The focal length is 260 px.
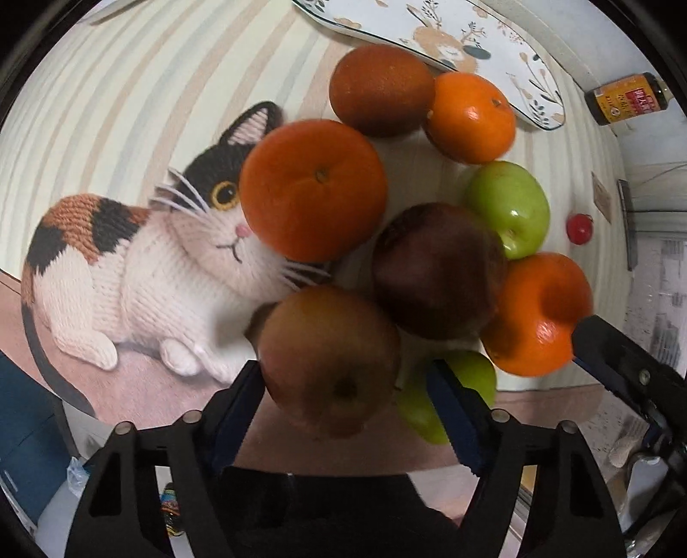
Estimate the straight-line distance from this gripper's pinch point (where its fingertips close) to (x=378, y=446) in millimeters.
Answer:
81

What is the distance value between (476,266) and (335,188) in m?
0.06

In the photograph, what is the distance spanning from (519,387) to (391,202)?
19.2 centimetres

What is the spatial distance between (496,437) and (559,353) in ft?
0.28

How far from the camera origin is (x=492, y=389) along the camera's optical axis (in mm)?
124

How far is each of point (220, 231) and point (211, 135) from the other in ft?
0.19

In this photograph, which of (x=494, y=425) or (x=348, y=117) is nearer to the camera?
(x=494, y=425)

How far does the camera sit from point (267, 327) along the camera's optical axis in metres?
0.10

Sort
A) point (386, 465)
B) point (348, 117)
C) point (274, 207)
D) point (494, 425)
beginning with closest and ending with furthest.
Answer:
point (494, 425), point (274, 207), point (348, 117), point (386, 465)

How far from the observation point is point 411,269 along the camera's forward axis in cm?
9.7

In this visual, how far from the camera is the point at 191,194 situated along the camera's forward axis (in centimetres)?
11.8

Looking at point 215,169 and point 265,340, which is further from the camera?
point 215,169

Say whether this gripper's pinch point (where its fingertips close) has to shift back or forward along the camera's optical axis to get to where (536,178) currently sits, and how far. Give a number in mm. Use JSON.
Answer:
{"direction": "forward", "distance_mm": 40}

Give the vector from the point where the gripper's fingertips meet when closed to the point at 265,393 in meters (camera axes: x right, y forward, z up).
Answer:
(-0.045, 0.007, -0.023)

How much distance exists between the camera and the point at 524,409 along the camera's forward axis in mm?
194

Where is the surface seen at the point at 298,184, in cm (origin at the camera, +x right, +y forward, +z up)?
(-1.6, 8.5, 3.7)

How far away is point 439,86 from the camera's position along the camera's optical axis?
0.353ft

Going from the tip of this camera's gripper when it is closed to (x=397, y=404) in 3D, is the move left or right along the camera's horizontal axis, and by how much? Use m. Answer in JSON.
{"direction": "right", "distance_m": 0.033}

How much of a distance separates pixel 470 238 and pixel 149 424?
0.21 metres

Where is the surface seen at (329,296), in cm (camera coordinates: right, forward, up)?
(-0.6, 10.0, -0.2)

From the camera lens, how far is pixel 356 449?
6.13 inches

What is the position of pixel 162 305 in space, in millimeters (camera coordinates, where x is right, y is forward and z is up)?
(-102, 120, -8)

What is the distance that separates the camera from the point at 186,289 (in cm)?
12.3

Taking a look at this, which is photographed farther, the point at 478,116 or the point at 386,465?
the point at 386,465

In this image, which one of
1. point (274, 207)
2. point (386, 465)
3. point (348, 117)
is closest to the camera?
point (274, 207)

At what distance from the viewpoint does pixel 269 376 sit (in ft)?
0.31

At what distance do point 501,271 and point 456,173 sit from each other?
0.09m
